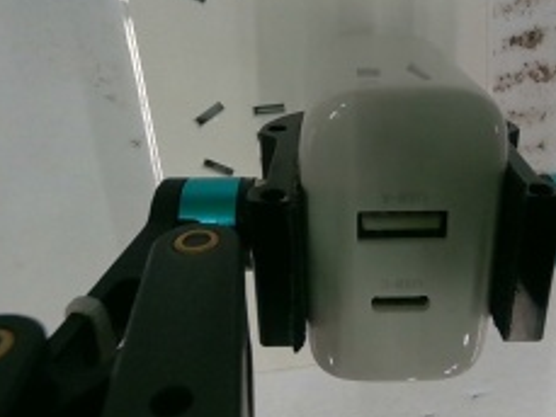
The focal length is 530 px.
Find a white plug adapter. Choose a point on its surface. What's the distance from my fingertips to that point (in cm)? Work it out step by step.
Where the fingertips would meet: pixel (373, 187), depth ~ 11.2 cm
White plug adapter: pixel (406, 129), depth ~ 8.0 cm
Forward = object depth - fingertip depth = 8.0 - 11.2 = -3.2 cm
Right of the fingertips ~ 0.3 cm
Down from the fingertips ~ -1.1 cm
Straight-line distance = sqrt(forward**2 + right**2 + down**2) = sqrt((-3.2)**2 + 0.3**2 + (-1.1)**2) = 3.4 cm
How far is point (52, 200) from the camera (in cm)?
15.9
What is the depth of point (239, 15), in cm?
12.1
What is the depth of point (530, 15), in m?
0.155
